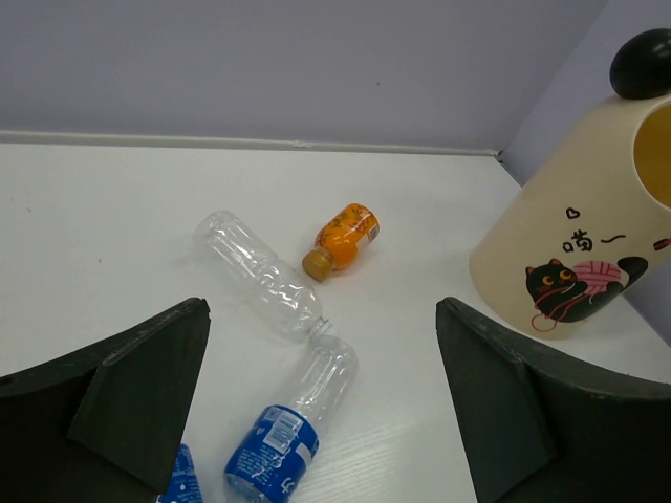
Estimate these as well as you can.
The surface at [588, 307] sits 55.4cm from the camera.
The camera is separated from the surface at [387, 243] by 65.0cm.
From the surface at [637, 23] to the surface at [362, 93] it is 51.2cm.
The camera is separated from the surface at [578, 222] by 49.4cm.
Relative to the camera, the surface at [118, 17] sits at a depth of 52.1cm.
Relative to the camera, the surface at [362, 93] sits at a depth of 74.5cm.
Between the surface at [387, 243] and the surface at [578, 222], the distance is 26.6cm.
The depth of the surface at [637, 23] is 73.3cm.
